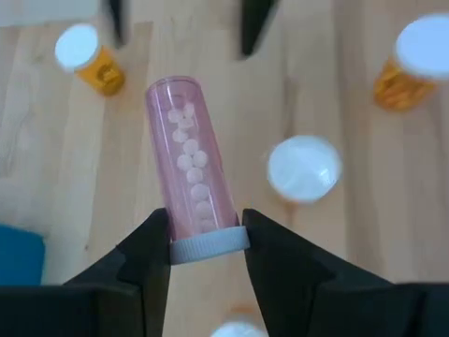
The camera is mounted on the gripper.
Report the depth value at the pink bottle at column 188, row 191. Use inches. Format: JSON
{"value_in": 3.9}
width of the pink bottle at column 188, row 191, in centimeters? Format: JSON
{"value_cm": 2.2}
